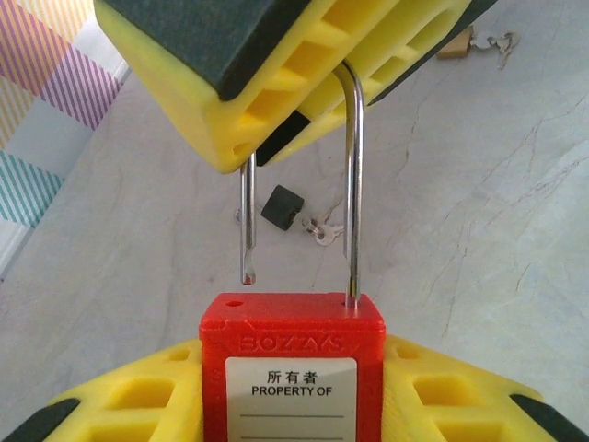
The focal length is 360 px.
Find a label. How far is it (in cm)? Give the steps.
Location: (281, 398)
Opposite edges: (227, 399), (355, 399)
Size in the image = 355 - 227 = 128 px
Real size: about 2.6 cm
Depth = focal length * real size / size in the image = 360 * 2.6 / 128 = 7.3 cm
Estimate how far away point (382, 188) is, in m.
0.28
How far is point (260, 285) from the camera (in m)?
0.30
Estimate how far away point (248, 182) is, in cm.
8.8
